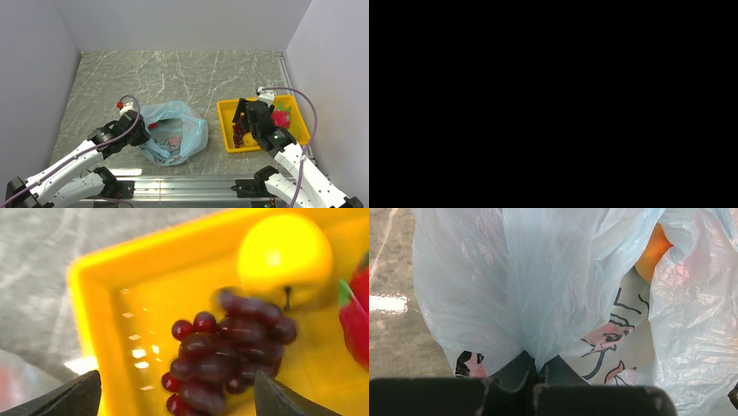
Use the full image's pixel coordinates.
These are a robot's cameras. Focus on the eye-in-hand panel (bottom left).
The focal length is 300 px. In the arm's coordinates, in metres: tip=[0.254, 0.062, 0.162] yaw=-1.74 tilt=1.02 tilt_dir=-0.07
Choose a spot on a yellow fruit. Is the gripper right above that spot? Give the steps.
Yellow fruit: at (284, 256)
Spot straight below the gripper: (198, 381)
Gap right in the image ~ 0.069 m
Gap up in the image ~ 0.096 m
Image right, in the arm's axes = (cos(yaw), sin(yaw)) = (cos(-1.74), sin(-1.74)) = (-0.168, -0.986)
Image up, in the arm's axes = (-sin(yaw), cos(yaw)) = (0.986, -0.168)
Move = gap right * image right + gap up * image up = 0.069 * (-0.168, -0.986) + 0.096 * (0.986, -0.168) = (0.083, -0.084) m
New position = tip + move = (0.254, 0.062) + (0.083, -0.084) = (0.337, -0.022) m
Distance to move = sqrt(0.083**2 + (-0.084)**2) = 0.118 m
Lined up (within 0.02 m)? 0.118 >= 0.02, so no
